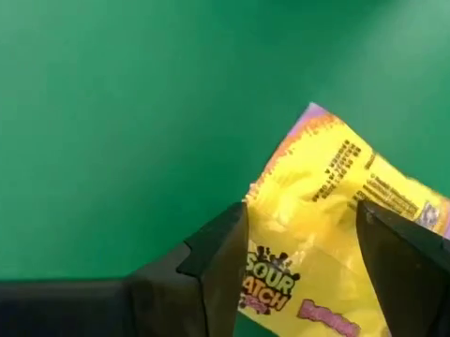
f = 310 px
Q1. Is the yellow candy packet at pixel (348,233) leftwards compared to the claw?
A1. no

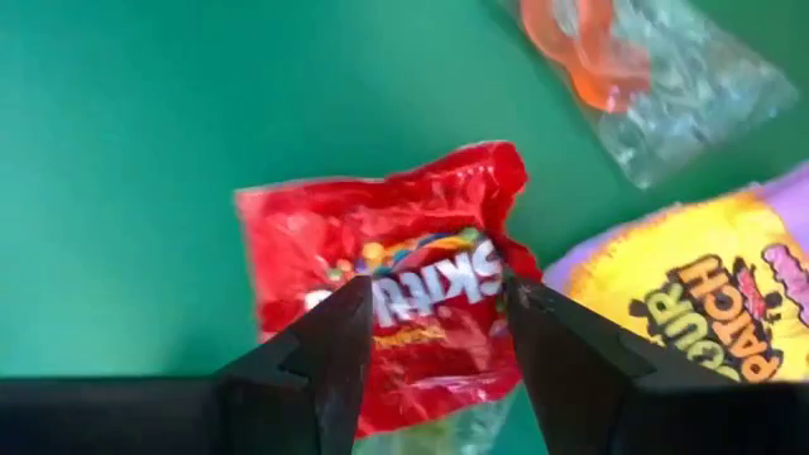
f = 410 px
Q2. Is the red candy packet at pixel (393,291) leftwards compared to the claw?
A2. yes

